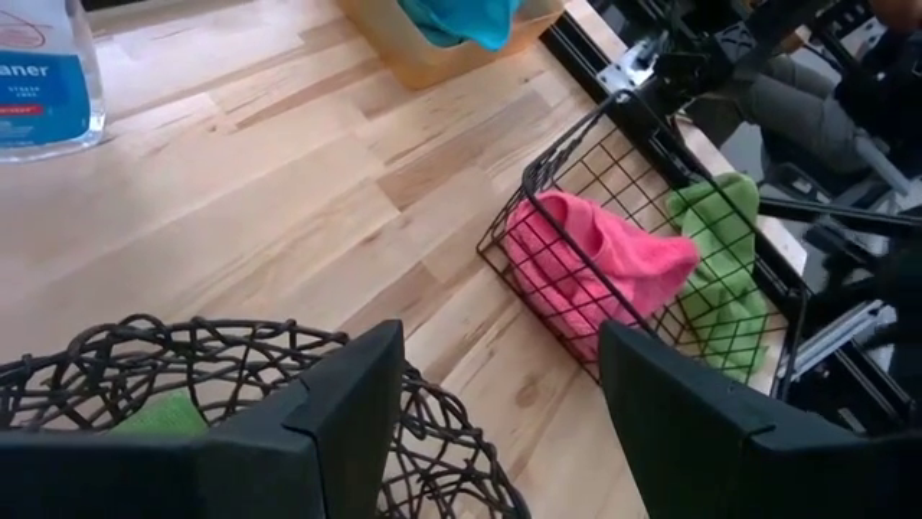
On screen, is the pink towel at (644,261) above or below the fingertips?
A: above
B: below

A

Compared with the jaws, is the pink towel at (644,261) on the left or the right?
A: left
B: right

B

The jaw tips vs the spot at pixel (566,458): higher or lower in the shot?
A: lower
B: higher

B

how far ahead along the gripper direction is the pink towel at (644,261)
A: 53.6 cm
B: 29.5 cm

B

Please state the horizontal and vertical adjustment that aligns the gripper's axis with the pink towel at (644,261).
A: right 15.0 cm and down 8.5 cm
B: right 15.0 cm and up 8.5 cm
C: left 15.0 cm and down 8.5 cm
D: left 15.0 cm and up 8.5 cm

A

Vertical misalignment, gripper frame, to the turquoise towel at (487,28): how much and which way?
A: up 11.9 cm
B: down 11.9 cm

A

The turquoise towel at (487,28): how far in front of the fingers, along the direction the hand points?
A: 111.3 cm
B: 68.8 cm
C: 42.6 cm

C

